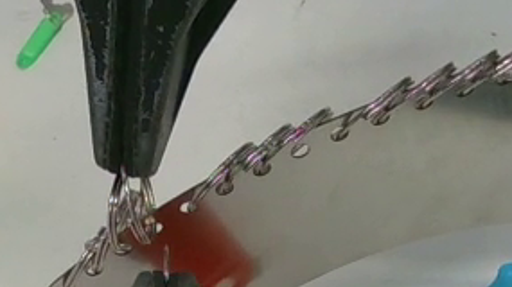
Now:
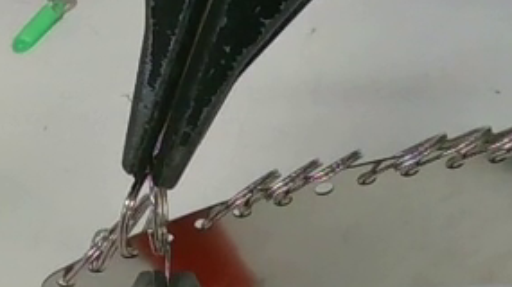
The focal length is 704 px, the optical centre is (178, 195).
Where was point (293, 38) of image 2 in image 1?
[284, 13]
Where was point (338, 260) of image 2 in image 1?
[312, 218]
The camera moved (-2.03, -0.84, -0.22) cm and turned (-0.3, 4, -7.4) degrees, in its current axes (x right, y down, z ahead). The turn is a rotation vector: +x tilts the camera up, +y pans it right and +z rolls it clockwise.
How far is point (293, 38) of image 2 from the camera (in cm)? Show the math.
Match in image 1: (284, 13)
Lens distortion: small
With the camera's turn undone = (284, 13) rotated by (0.3, -4, 7.4) degrees = (257, 23)
Shift in x = 257 - 293 = -36 px
Pixels from centre = 257 - 178 = 79 px
Depth = (focal length * move right - pixels from centre * move ahead) / shift = (704 * (-2.03) - 79 * (-0.22)) / (-36) = (-1429.12 - (-17.38)) / (-36) = -1411.74 / (-36) = 39.2 cm
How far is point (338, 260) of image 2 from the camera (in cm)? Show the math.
Match in image 1: (312, 218)
Lens distortion: small
With the camera's turn undone = (312, 218) rotated by (0.3, -4, 7.4) degrees = (258, 228)
Shift in x = 258 - 338 = -80 px
Pixels from centre = 258 - 178 = 80 px
Depth = (focal length * move right - pixels from centre * move ahead) / shift = (704 * (-2.03) - 80 * (-0.22)) / (-80) = (-1429.12 - (-17.6)) / (-80) = -1411.52 / (-80) = 17.6 cm
